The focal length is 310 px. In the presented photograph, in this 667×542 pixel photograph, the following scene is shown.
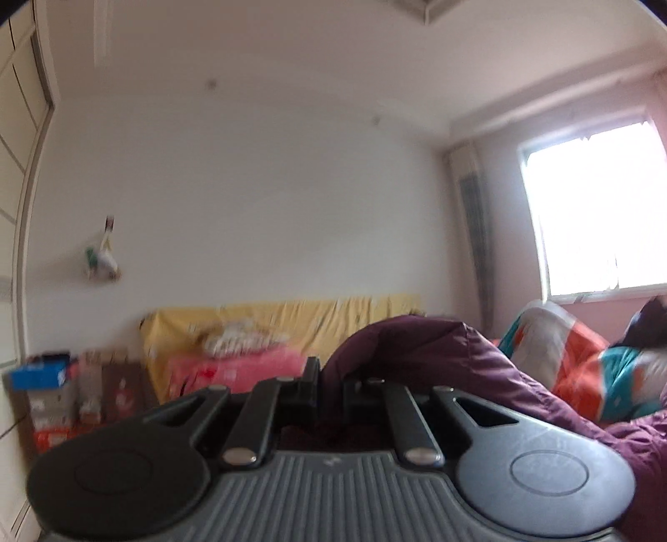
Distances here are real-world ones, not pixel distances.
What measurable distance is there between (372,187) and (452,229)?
835 millimetres

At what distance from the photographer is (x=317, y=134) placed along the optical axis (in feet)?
6.213

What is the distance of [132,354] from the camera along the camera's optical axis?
1.266m

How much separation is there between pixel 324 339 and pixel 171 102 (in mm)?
1696

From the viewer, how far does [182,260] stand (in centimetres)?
144.1

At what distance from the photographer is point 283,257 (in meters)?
1.720

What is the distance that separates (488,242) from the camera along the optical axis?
7.462 ft

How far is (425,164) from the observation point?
7.832 ft

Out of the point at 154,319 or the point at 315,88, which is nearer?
the point at 154,319

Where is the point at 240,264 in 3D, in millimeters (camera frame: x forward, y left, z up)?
(1595, 491, 140)

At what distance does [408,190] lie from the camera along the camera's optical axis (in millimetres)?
2247

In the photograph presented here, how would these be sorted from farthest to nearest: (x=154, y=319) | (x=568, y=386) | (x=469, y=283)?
(x=469, y=283) → (x=154, y=319) → (x=568, y=386)

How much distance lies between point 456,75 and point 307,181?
130.0cm

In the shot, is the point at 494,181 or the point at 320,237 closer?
the point at 320,237

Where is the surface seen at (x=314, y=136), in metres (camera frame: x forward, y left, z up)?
(1.884, 0.128, 1.027)

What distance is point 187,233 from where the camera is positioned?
1459 millimetres

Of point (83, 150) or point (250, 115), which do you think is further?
point (250, 115)

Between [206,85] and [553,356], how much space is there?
2207mm

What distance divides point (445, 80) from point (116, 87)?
2145 millimetres

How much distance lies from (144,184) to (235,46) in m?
0.923

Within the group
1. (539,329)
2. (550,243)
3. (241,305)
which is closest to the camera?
(539,329)

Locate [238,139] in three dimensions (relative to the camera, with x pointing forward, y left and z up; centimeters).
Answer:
(162.7, 55.9, 89.9)

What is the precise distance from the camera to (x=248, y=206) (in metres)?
1.637
